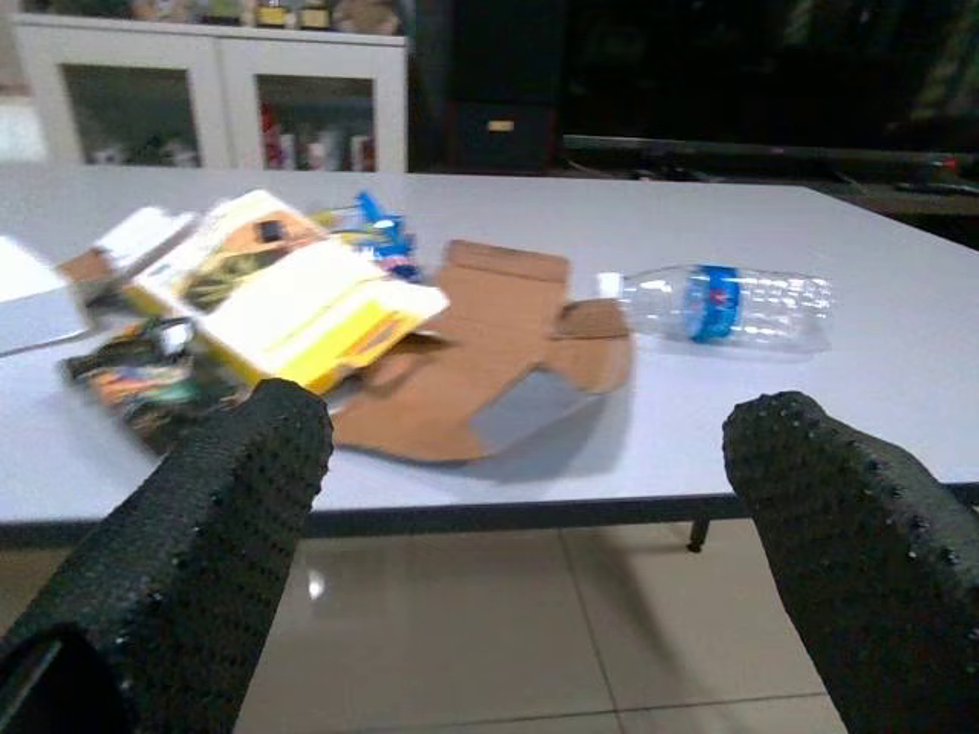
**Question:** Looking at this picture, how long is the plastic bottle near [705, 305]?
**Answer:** That's around 16.9cm.

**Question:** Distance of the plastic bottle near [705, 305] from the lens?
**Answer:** The camera is 45.1cm from the plastic bottle near [705, 305].

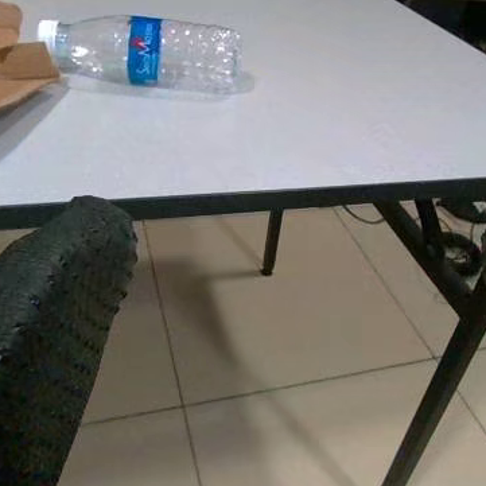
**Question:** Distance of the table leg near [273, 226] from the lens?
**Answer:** The camera is 122.4cm from the table leg near [273, 226].

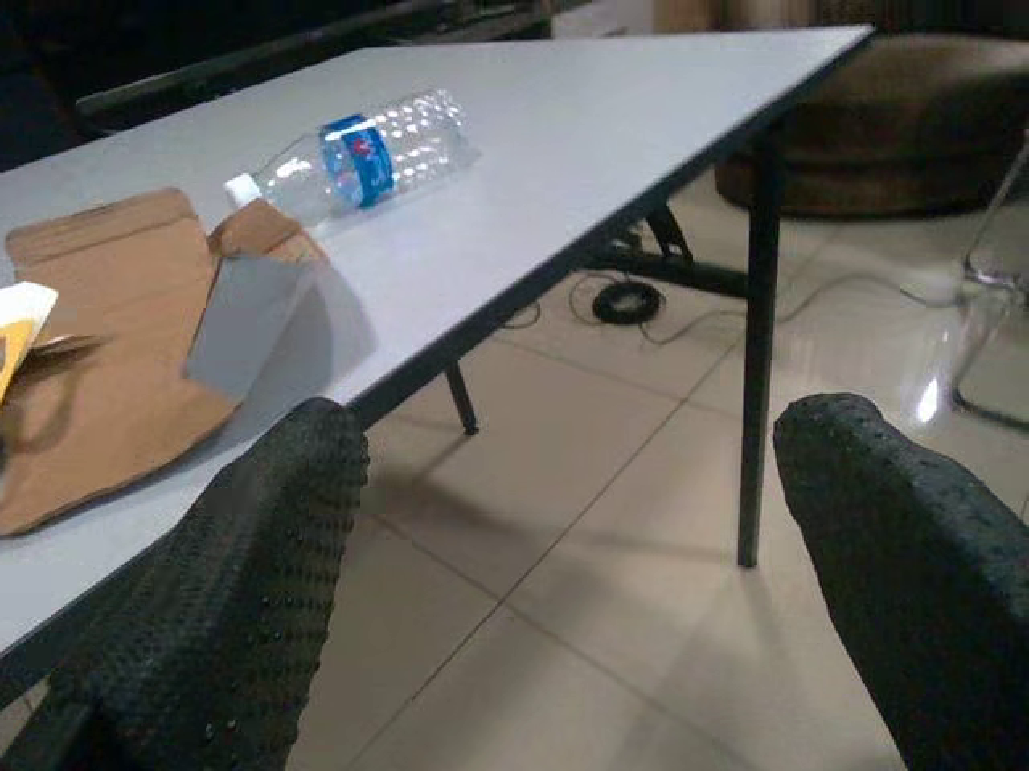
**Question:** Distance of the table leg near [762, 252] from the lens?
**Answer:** The camera is 65.4cm from the table leg near [762, 252].

